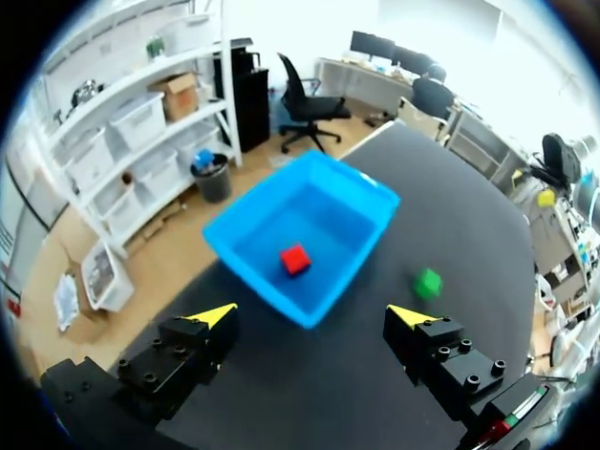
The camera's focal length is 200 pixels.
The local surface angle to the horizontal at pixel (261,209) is 86 degrees.
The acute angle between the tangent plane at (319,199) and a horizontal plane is 2 degrees.
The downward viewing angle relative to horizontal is 54 degrees.
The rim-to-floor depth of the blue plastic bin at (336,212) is 7 cm.
